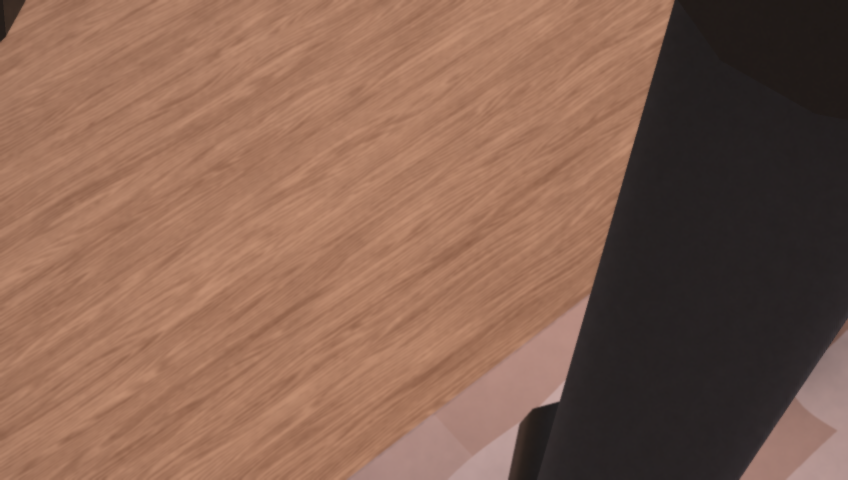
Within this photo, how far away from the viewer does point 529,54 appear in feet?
5.510

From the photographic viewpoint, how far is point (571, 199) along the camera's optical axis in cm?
155.2

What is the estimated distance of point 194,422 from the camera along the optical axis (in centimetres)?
138.4

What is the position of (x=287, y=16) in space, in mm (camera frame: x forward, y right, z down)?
(1712, -191, -313)

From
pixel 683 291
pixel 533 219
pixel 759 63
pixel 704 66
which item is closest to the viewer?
pixel 759 63

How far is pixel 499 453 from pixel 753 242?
42.0 cm

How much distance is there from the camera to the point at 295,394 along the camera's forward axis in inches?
55.27

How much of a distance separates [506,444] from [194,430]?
2.523ft

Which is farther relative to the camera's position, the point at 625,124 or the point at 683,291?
the point at 625,124

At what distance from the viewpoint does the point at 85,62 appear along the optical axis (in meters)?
1.664

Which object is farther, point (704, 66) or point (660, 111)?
point (660, 111)

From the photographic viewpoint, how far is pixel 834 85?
20.7cm

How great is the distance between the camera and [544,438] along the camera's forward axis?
552 mm

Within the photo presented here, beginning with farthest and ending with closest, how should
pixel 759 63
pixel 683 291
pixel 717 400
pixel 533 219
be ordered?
pixel 533 219 → pixel 717 400 → pixel 683 291 → pixel 759 63

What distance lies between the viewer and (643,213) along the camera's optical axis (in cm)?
30.1

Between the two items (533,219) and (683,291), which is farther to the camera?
(533,219)

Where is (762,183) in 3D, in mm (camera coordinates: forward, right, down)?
(259, 72, -12)

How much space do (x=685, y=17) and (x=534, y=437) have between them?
333 millimetres

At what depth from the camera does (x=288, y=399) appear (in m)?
1.400

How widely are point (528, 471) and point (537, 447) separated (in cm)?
1.2

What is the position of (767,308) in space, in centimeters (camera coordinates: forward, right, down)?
(29.7, 8.4, 1.7)

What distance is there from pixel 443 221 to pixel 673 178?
1251 mm

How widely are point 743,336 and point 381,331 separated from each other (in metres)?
1.149
